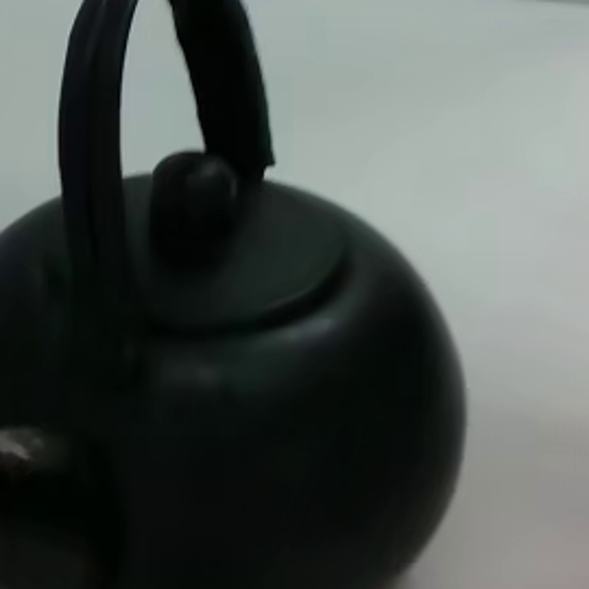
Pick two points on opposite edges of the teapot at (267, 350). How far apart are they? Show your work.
Actual size ≈ 12.4 cm
Edge pixels: (2, 231), (464, 440)
Apparent size = sqrt((464 - 2)^2 + (440 - 231)^2) = 507 px
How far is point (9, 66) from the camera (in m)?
0.668
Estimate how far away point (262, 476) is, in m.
0.284
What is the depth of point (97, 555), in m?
0.276
